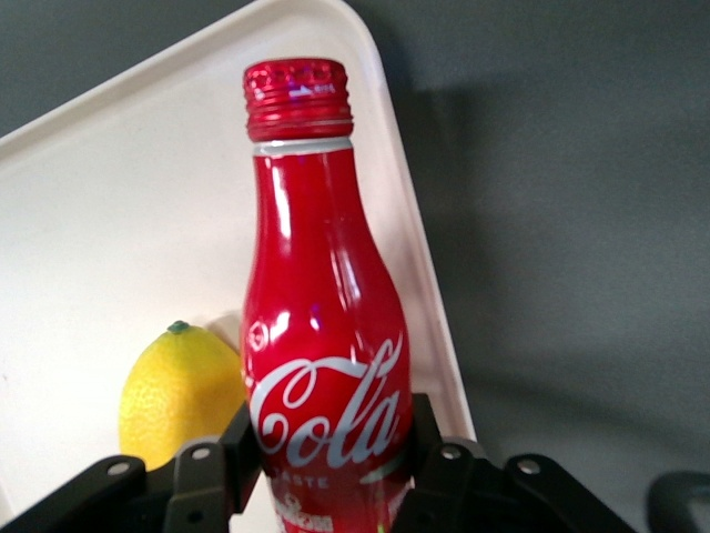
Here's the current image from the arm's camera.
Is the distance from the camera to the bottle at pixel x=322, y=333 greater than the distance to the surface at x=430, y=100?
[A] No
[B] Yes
A

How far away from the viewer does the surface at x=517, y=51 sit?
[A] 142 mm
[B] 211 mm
A

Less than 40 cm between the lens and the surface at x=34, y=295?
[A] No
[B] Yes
B

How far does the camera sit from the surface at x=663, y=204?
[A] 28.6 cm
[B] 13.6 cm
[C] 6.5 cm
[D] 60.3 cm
B

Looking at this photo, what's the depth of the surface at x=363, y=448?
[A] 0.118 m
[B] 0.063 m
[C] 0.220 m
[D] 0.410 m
A

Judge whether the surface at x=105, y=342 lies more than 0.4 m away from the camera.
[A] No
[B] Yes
A

